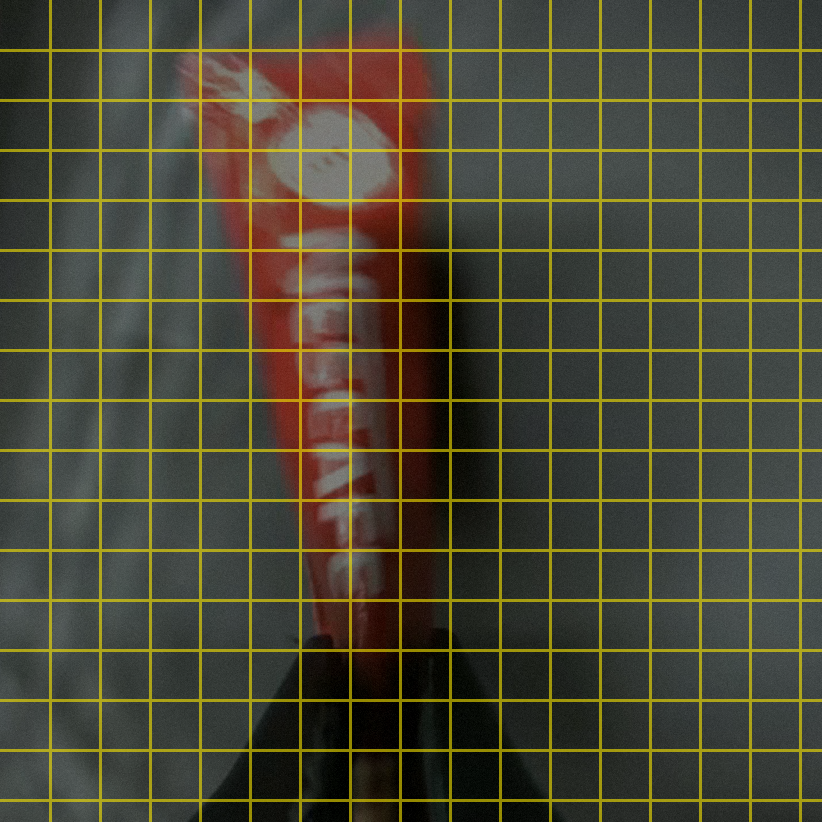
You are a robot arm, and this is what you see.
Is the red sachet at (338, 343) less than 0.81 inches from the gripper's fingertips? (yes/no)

No

